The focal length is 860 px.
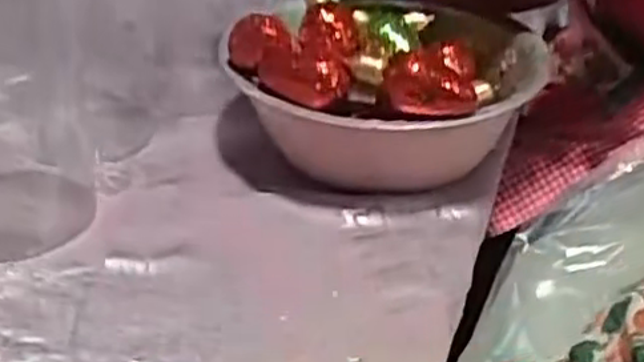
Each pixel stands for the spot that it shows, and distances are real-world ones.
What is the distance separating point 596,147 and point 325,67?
43.3 centimetres

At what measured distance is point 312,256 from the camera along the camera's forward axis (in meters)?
0.68

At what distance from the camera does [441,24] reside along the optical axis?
0.87 metres

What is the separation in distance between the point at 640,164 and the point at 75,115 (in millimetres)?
549

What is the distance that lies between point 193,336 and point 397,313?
14.7 cm

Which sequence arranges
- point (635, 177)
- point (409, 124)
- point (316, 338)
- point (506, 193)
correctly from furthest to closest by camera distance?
point (506, 193) > point (635, 177) > point (409, 124) > point (316, 338)

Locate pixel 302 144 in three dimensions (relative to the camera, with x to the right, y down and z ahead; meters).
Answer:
(-0.016, -0.031, 0.727)

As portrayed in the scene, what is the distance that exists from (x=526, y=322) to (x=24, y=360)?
1.230 ft

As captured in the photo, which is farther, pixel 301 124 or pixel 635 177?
pixel 635 177

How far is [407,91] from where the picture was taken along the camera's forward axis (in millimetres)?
654

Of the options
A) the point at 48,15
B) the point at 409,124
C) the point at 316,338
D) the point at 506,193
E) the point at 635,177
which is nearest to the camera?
the point at 316,338

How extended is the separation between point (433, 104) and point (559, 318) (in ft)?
0.67

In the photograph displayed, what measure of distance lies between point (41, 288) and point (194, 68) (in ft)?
0.99

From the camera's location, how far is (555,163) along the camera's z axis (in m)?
1.01

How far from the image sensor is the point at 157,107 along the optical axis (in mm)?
881

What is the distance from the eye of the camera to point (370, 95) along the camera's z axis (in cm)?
69.1

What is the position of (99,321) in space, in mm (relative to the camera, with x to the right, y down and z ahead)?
(-158, 100, 627)

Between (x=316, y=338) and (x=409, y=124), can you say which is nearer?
(x=316, y=338)

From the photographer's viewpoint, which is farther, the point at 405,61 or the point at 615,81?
the point at 615,81

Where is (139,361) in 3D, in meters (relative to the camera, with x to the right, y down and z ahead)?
(-0.122, 0.121, 0.587)

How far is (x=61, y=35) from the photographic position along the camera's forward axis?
2.887ft

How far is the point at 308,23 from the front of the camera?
2.731 ft

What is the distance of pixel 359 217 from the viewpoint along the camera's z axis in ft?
2.37
